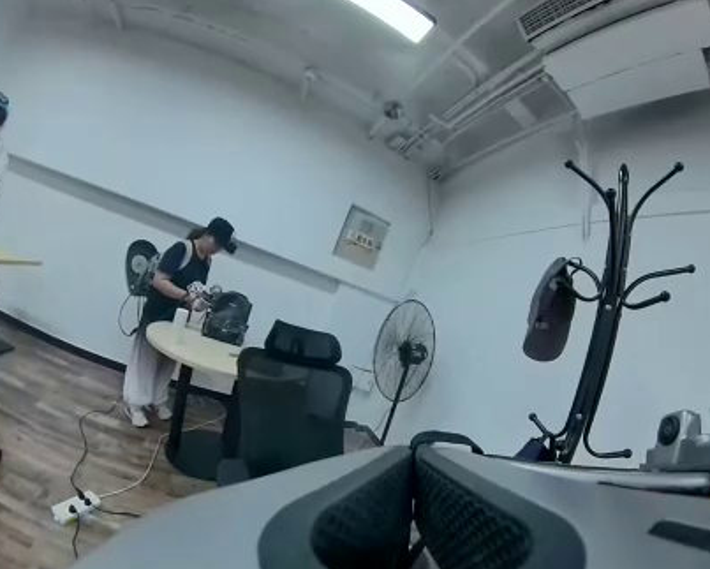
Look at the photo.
**Could you estimate how far the surface at (347,383) is from the camera?**
1.38 metres

**How long would a straight line from the surface at (594,127) to the surface at (462,219) be?**
1.65 metres

**Range to the surface at (457,143)?**
2.93 metres

**From where the camera is, is the surface at (462,219) the more distant one compared to the surface at (413,478)?**
yes

**distance from camera to the surface at (342,524)?**
0.06 metres

**I'm checking: the surface at (594,127) further than 3.6 metres from the camera?**
no

**is the surface at (580,166) closer than 3 metres to the camera**
yes

